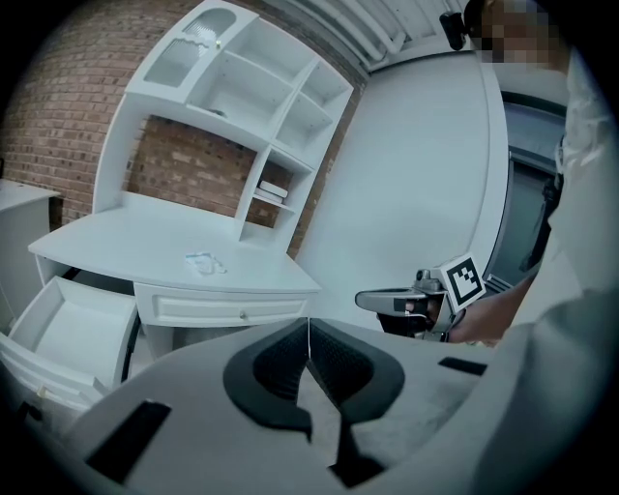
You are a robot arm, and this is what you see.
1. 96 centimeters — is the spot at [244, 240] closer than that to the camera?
Yes
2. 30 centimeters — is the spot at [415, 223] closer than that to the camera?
No
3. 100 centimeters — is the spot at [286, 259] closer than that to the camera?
Yes
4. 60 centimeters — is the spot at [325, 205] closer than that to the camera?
No
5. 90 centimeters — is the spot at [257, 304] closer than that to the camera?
Yes
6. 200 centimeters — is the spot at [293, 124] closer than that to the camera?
Yes
